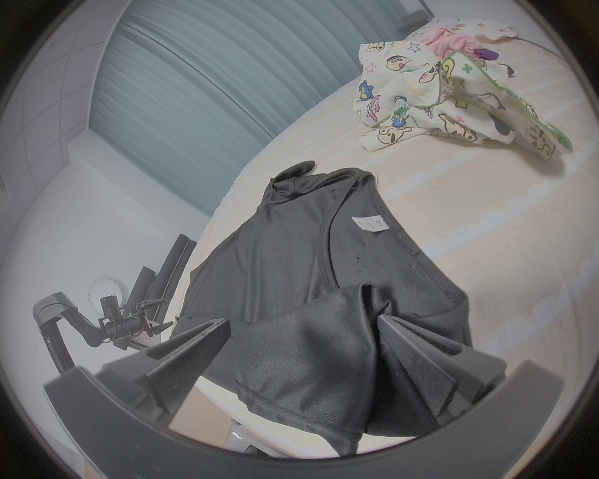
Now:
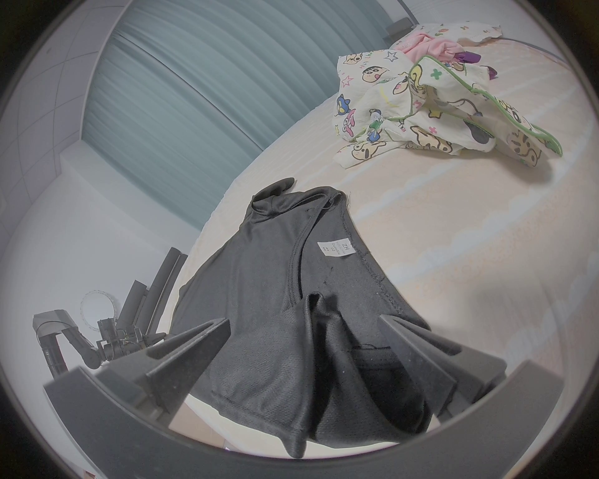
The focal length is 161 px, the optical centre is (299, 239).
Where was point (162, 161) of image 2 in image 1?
[172, 148]
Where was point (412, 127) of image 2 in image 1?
[440, 115]
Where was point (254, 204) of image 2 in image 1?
[275, 185]
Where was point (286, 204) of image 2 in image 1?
[309, 185]
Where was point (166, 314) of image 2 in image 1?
[176, 298]
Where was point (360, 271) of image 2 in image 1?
[394, 246]
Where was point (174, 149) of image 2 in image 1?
[183, 136]
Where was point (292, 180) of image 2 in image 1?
[313, 163]
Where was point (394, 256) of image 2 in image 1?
[428, 232]
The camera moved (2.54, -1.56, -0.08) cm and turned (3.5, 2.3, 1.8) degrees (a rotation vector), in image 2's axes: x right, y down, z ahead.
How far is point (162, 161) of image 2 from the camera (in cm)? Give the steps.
Match in image 1: (172, 148)
Lens distortion: too large to triangulate
Estimated depth ≈ 145.1 cm
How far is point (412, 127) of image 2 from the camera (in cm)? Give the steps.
Match in image 1: (440, 115)
Lens distortion: too large to triangulate
Estimated depth ≈ 12.3 cm
